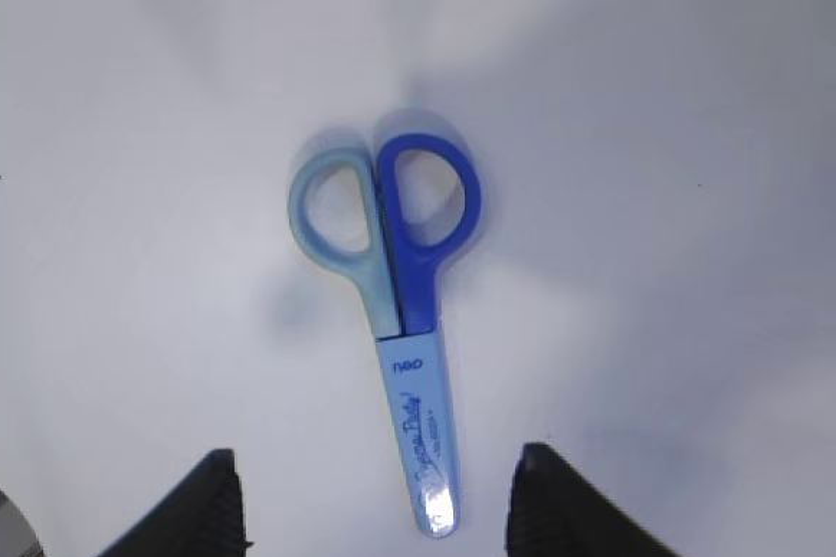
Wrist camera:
Ignoring left-right and up-down, how far ahead of the fingers along the approach axis is the blue-handled scissors near (403, 308)?
A) 17 centimetres
B) 8 centimetres
C) 33 centimetres
B) 8 centimetres
left shift needed to align gripper with the blue-handled scissors near (403, 308)?
A) Yes
B) No
B) No
